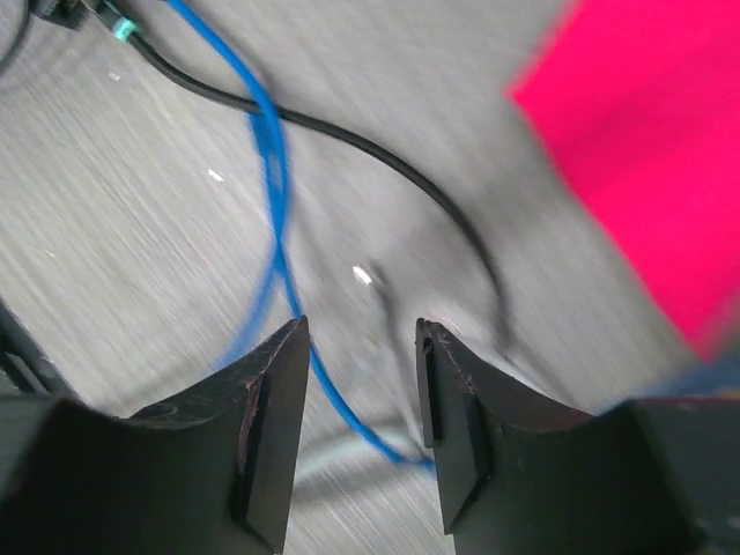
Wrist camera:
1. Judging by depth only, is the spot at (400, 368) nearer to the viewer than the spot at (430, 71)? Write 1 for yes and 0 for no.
0
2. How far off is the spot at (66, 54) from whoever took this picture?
From the viewpoint of this photo, the spot at (66, 54) is 26.2 centimeters away.
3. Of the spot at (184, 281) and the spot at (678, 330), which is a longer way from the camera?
Between the spot at (184, 281) and the spot at (678, 330), the object deeper in the scene is the spot at (184, 281).
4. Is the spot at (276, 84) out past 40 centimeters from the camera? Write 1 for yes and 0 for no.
0
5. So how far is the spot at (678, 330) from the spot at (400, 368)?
Going straight from the spot at (678, 330) to the spot at (400, 368) covers 15.2 centimeters.
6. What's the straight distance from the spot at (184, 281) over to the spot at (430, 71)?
A string stretched from the spot at (184, 281) to the spot at (430, 71) would measure 19.1 centimeters.
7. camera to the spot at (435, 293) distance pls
The z-distance from the camera to the spot at (435, 293) is 25.8 centimeters.
